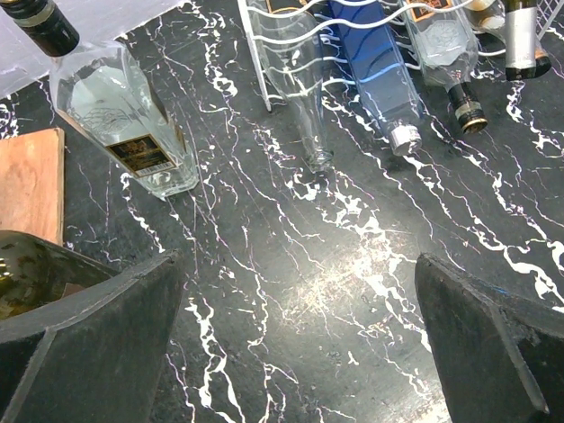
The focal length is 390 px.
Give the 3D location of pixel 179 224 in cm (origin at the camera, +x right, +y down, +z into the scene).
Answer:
(-12.5, 1.6, 48.5)

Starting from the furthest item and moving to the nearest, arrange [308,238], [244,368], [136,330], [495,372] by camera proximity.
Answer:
[308,238], [244,368], [136,330], [495,372]

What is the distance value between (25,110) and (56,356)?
2.052 ft

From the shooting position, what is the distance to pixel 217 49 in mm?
576

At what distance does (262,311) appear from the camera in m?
0.436

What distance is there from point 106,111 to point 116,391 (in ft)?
0.961

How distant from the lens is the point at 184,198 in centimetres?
49.7

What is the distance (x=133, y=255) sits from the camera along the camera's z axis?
0.478m

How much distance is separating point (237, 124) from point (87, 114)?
8.70 inches

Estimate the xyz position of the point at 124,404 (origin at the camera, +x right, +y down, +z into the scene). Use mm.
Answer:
(-41, 50, 102)

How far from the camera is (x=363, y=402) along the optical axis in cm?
39.1

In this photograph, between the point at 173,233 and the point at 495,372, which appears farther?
the point at 173,233

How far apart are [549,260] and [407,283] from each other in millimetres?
161

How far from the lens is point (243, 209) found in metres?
0.482

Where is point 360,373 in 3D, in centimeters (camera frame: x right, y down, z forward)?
(8.2, 17.0, 40.1)

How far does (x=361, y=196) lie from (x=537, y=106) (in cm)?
26.3

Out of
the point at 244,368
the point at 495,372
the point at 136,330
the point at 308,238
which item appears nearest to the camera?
the point at 495,372

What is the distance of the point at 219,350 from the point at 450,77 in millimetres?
413

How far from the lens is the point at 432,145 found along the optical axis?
48.2 centimetres

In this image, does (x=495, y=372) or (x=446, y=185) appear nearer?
(x=495, y=372)

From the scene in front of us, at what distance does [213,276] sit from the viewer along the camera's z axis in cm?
45.7

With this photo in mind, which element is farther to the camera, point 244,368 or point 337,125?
point 337,125

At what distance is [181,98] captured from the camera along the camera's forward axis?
55.2 cm
